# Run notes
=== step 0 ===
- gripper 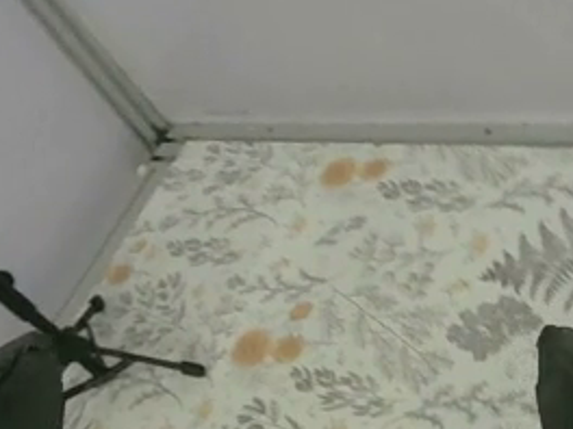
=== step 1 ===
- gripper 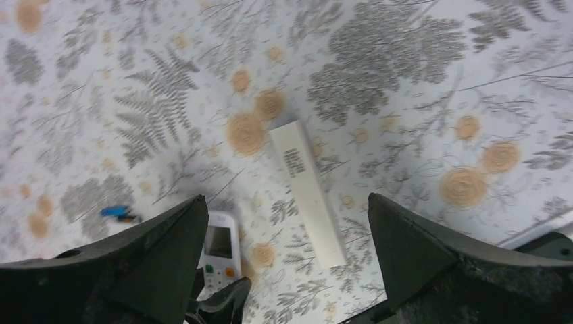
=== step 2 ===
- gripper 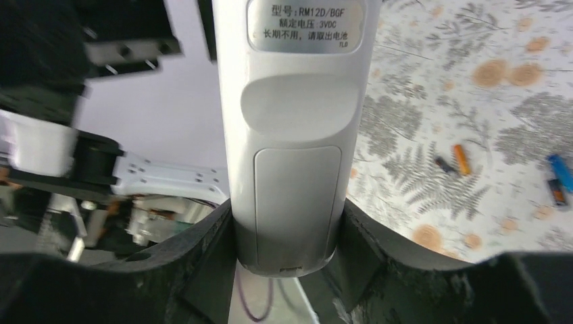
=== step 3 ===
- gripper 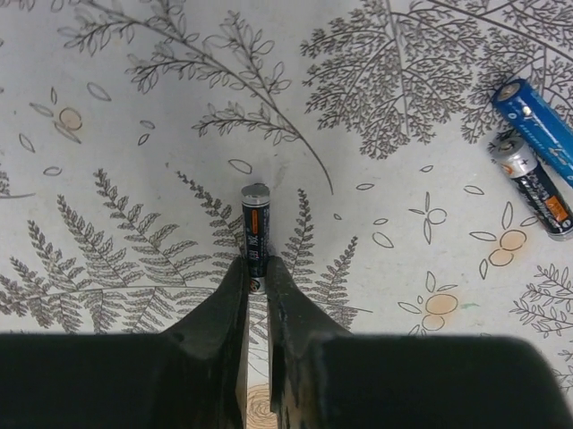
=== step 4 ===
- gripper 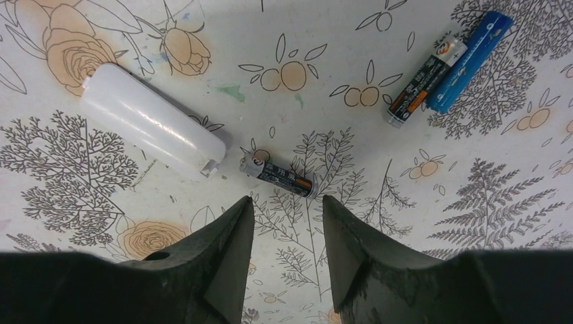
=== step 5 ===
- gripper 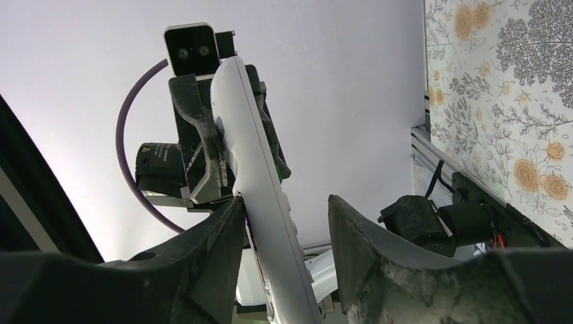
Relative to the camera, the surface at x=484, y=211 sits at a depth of 412 mm.
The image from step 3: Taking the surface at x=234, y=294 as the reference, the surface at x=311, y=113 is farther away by 23 mm.
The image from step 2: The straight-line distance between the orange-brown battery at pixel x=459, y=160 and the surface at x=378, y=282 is 372 mm.
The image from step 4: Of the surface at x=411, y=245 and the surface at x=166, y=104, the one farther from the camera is the surface at x=411, y=245.
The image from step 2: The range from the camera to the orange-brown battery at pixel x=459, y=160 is 381 mm.
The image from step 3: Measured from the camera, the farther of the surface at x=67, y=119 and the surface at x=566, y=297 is the surface at x=566, y=297.
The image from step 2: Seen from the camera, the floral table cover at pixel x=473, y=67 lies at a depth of 404 mm.
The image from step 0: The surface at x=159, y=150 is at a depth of 1132 mm.
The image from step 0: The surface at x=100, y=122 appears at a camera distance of 1119 mm.
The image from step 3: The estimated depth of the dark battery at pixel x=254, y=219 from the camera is 135 mm.
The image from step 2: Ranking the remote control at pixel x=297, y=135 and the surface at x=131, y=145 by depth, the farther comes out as the surface at x=131, y=145.
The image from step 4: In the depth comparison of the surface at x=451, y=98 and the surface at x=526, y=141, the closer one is the surface at x=451, y=98.
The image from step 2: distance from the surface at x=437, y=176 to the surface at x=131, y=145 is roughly 701 mm
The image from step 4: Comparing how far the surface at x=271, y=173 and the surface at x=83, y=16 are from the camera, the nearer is the surface at x=83, y=16.
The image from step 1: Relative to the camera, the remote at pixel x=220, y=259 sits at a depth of 328 mm.
